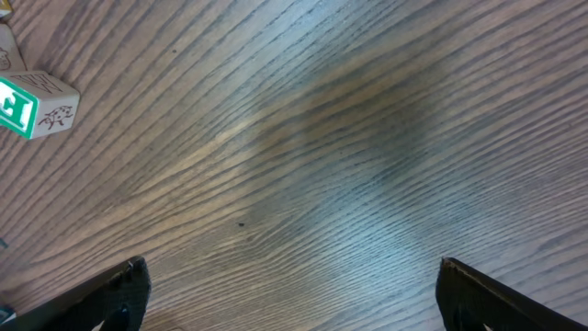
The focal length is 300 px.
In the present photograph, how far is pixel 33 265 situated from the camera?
264 millimetres

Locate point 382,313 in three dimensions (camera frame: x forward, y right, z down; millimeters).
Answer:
(225, 69, 114)

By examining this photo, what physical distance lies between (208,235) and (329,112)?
12.9cm

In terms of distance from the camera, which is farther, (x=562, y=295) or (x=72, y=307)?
(x=562, y=295)

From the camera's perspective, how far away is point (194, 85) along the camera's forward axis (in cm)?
18.5

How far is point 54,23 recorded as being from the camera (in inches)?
7.28

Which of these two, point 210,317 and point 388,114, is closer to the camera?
point 388,114

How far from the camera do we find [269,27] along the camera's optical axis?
167 millimetres

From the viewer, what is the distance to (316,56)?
169 millimetres

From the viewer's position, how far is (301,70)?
0.567ft

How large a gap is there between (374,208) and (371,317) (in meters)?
0.10

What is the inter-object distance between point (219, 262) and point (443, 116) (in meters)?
0.19

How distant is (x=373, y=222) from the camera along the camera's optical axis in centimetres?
20.0

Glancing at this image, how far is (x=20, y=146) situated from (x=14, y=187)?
3.9 centimetres

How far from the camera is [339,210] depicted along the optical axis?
7.89 inches

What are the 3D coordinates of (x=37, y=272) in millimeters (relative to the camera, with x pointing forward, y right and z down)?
(267, -230, 98)

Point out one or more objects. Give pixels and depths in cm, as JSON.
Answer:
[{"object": "green-faced block", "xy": [34, 105], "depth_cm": 17.3}]

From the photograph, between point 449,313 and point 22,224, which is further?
point 22,224
